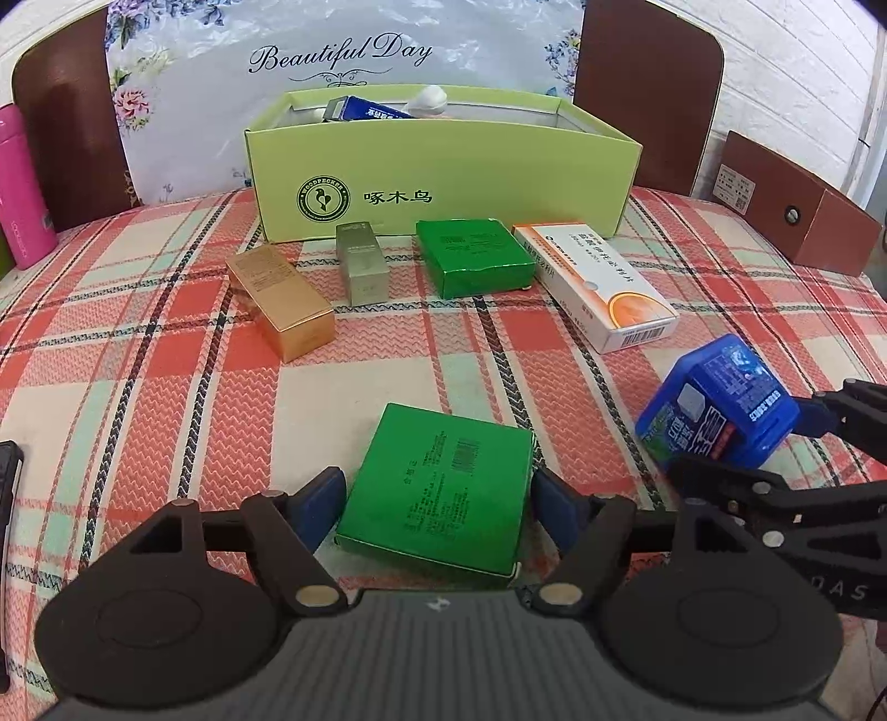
How wide should I open the fingers to get around the green box seen at (438, 494)? [centimetres]
About 5.7 centimetres.
